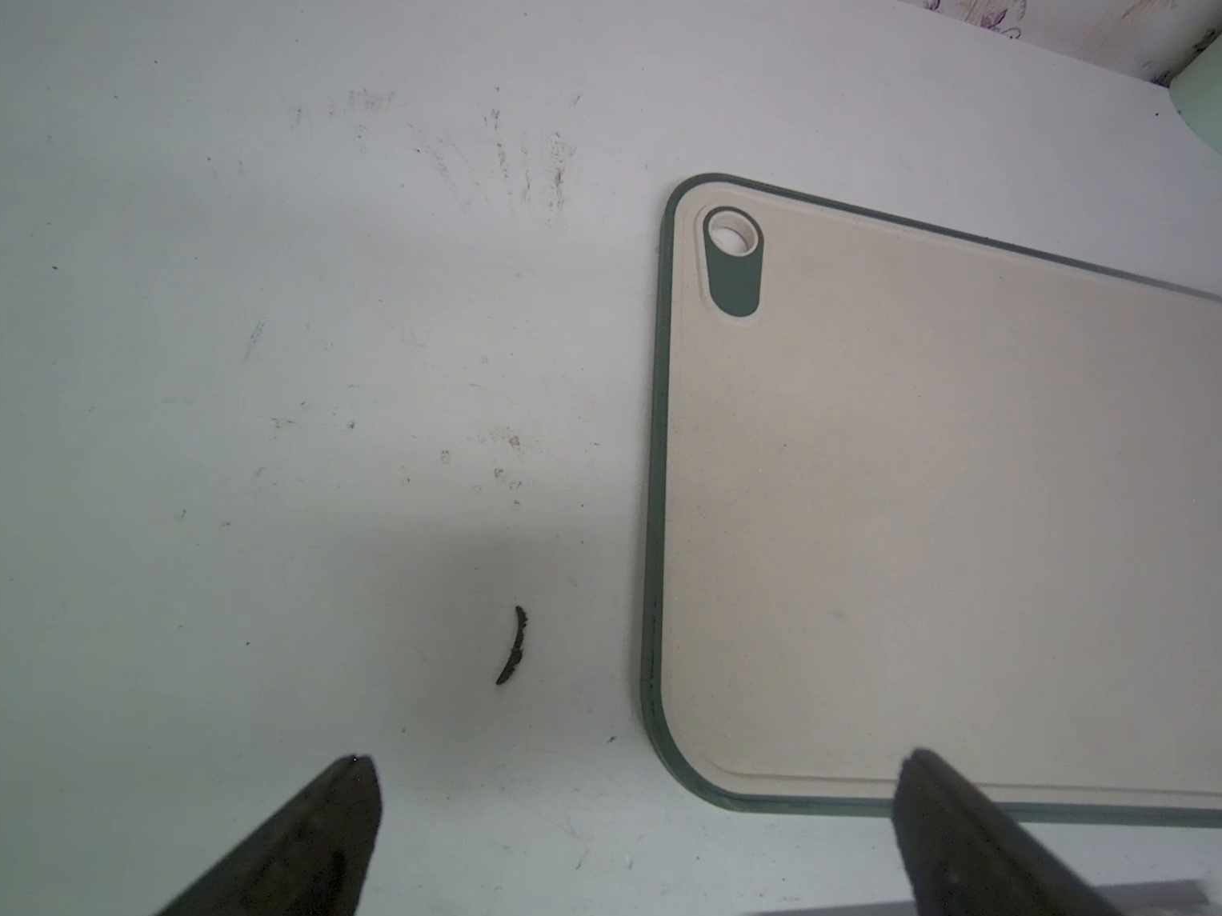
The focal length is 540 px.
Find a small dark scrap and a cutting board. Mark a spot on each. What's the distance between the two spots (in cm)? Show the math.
Small dark scrap: at (516, 651), depth ~ 19.1 cm
Cutting board: at (1007, 545), depth ~ 24.8 cm
Offset in the image plane ~ 21.6 cm
Depth offset = 24.8 - 19.1 = 5.7 cm
Total distance = sqrt(offset in the image plane**2 + depth offset**2) = sqrt(21.6**2 + 5.7**2) = 22.3 cm
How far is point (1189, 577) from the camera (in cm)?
26.4
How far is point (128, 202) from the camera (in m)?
0.223
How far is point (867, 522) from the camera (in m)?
0.237
